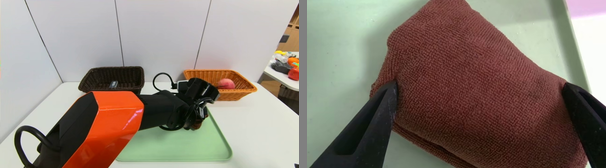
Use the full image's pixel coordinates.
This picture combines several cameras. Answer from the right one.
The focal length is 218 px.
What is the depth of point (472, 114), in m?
0.10
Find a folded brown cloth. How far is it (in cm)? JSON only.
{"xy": [476, 108], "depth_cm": 10.6}
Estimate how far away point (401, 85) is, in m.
0.11
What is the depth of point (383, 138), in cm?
9.4
